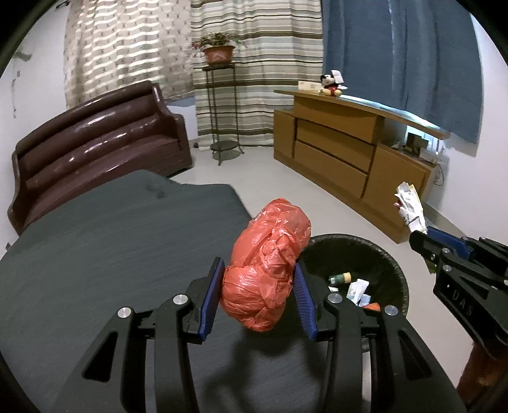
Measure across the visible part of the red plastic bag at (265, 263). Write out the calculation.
Actual size ~ 3.8 cm
Edge pixels: (232, 251), (293, 273)
Size in the image = sqrt((293 - 232)**2 + (273 - 251)**2) = 65 px
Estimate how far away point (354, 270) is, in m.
0.37
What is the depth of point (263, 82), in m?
1.59
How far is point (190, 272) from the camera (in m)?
0.20
